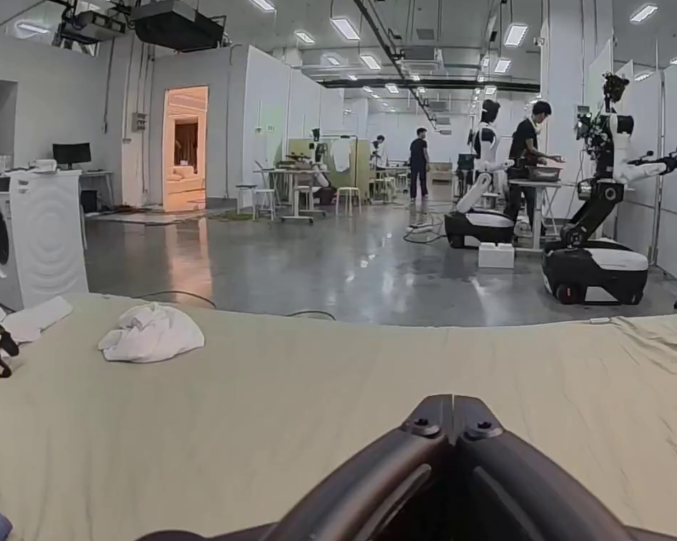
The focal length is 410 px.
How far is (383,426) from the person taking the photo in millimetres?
586

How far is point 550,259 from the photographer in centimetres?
231.8

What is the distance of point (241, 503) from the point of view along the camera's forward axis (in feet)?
1.453

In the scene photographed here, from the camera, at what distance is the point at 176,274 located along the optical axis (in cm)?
348.8

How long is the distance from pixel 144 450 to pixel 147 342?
1.089 feet

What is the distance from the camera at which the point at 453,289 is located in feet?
9.213

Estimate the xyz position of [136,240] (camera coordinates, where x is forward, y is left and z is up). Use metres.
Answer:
(4.859, 2.566, 0.303)

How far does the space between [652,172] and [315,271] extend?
2.678m

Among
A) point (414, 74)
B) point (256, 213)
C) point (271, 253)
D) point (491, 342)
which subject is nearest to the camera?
point (491, 342)

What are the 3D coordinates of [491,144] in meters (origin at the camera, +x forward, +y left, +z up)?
(3.618, -1.458, 1.231)

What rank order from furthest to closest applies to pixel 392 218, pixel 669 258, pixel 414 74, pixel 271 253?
1. pixel 414 74
2. pixel 392 218
3. pixel 271 253
4. pixel 669 258

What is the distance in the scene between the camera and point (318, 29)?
687.8cm

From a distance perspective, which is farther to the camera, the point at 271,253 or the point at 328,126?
the point at 328,126

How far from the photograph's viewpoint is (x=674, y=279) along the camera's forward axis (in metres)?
2.354

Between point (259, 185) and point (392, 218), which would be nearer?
point (392, 218)

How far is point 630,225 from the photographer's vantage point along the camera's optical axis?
3.141m

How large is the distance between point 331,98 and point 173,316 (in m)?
6.896

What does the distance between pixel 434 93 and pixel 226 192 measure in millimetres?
4005

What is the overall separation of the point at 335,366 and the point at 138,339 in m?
0.423

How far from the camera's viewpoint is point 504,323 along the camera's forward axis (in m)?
2.116

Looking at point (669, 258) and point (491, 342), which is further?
point (669, 258)

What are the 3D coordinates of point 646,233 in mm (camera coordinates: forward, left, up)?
(2799, -2624, 271)

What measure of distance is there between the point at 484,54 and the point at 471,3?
1.161 m
